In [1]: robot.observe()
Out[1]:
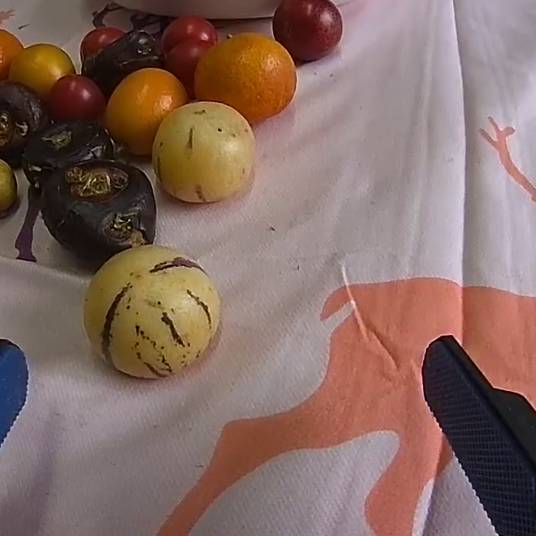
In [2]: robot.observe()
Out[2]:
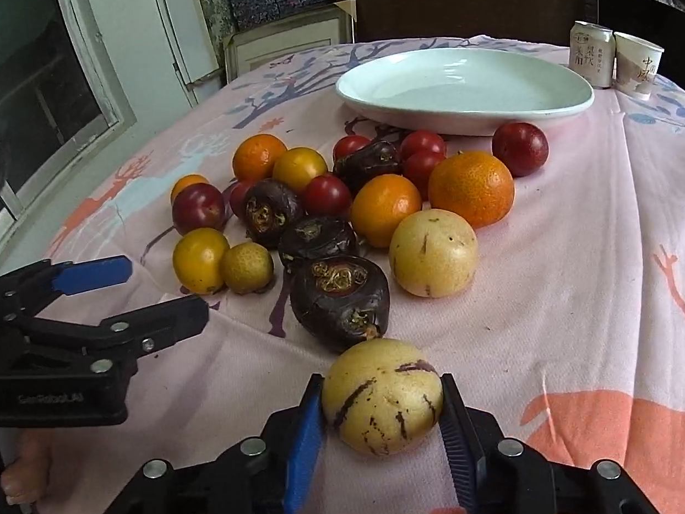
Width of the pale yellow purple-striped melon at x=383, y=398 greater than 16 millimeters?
Yep.
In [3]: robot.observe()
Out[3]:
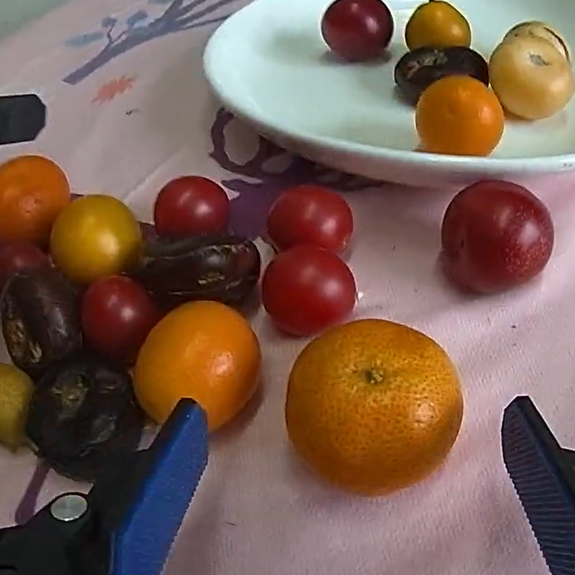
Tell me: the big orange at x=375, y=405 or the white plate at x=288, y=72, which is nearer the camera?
The big orange.
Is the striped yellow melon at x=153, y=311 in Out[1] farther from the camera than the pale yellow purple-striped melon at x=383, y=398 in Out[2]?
Yep.
